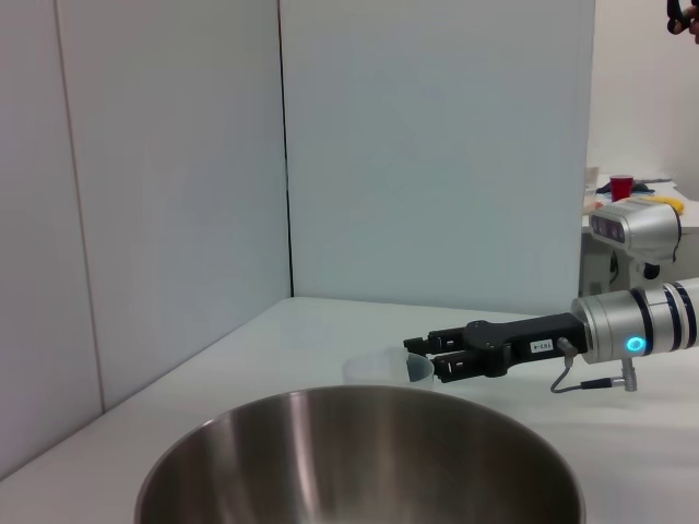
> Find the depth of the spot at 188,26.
695 mm.
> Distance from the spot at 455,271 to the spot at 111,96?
497 mm.
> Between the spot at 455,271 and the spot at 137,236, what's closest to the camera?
The spot at 137,236.
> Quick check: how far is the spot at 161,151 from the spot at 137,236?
91 mm.
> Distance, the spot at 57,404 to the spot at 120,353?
84 mm.
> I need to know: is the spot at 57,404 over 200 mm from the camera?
Yep.
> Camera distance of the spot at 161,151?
669 mm.
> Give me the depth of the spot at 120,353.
638 mm.
